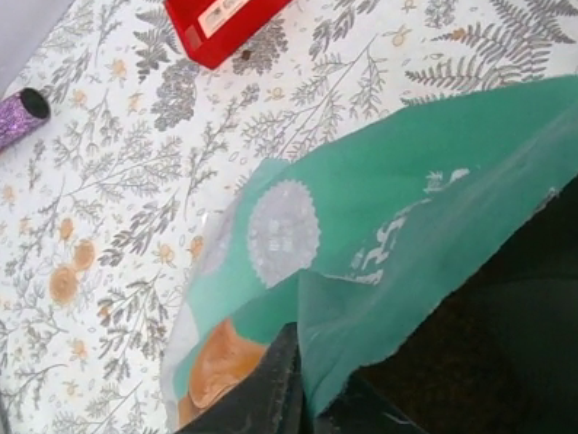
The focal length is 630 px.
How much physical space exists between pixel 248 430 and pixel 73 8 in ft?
2.223

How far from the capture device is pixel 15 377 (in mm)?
650

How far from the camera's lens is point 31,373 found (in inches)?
25.03

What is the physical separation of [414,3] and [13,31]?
0.446m

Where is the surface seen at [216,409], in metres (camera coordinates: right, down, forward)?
(-0.011, 0.028, 0.091)

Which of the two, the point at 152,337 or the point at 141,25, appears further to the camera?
the point at 141,25

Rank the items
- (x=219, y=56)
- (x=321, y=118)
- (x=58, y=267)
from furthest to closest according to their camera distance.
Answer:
(x=58, y=267), (x=219, y=56), (x=321, y=118)

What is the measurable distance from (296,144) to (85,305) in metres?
0.268

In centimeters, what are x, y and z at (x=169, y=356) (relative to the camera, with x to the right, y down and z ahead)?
(-9.8, 11.5, 51.3)

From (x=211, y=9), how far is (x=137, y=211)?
0.192 m

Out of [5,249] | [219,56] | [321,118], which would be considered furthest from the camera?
[5,249]

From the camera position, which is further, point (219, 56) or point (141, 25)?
point (141, 25)

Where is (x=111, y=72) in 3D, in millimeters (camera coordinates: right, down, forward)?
(-172, -140, 629)

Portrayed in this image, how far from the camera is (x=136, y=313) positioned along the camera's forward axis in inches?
22.43

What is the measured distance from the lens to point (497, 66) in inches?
16.64

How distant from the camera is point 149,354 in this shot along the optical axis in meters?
0.555

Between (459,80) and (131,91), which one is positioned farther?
(131,91)

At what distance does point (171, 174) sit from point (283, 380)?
0.482 meters

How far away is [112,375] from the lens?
575 millimetres

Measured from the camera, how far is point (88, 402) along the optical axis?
58.8cm

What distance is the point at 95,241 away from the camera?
0.610 meters

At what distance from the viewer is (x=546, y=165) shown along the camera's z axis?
10.1cm
